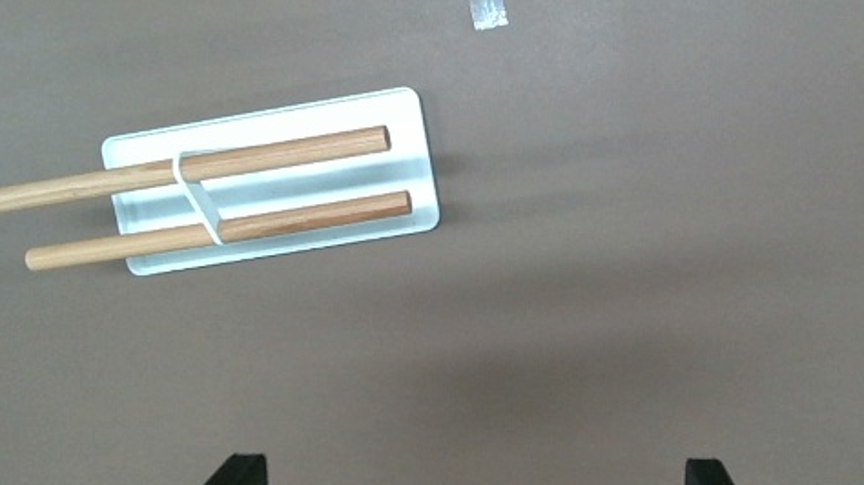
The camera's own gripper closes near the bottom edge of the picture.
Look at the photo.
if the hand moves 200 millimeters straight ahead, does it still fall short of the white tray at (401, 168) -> yes
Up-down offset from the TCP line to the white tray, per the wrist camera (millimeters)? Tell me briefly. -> 57 millimeters up in the tool frame.
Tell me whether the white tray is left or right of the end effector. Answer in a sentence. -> I'd say left.
